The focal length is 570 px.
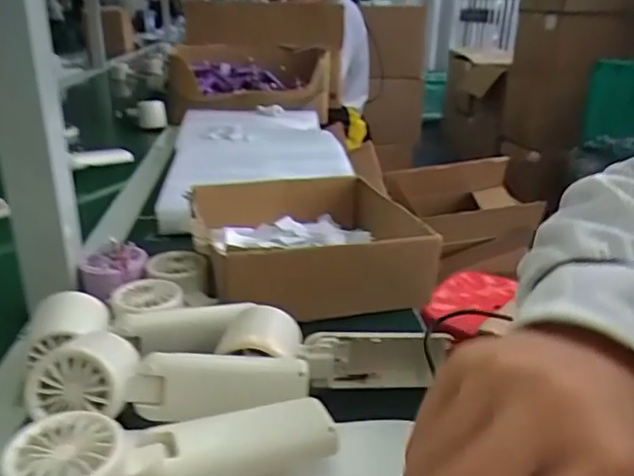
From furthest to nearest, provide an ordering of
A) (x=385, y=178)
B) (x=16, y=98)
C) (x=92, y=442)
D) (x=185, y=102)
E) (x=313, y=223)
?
1. (x=385, y=178)
2. (x=185, y=102)
3. (x=313, y=223)
4. (x=16, y=98)
5. (x=92, y=442)

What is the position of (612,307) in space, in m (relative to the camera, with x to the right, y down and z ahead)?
(0.124, 0.029, 0.240)

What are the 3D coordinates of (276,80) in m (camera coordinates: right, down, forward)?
(-0.092, -0.352, 1.278)

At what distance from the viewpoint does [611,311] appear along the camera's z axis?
0.238 m

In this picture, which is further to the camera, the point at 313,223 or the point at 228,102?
the point at 228,102

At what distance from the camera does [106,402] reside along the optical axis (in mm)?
340

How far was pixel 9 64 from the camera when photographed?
40.2 centimetres

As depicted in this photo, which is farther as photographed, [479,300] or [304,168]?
[479,300]

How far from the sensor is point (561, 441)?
0.171m

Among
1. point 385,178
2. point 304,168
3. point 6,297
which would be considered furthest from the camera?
point 385,178

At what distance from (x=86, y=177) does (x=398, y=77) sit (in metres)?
1.754

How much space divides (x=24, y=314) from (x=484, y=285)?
0.923 metres

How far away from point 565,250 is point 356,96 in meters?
1.786

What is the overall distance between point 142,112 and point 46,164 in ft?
2.535

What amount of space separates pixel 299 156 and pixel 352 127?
3.379 ft

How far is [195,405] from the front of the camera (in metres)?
0.360

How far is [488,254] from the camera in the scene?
1.635 meters

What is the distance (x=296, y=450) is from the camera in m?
0.312

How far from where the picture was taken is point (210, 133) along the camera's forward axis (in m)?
0.990

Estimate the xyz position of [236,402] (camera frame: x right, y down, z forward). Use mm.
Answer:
(-51, 104, 363)

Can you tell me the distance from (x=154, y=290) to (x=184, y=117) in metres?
0.807

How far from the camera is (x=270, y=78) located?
1.285 meters

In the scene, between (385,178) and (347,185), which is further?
(385,178)
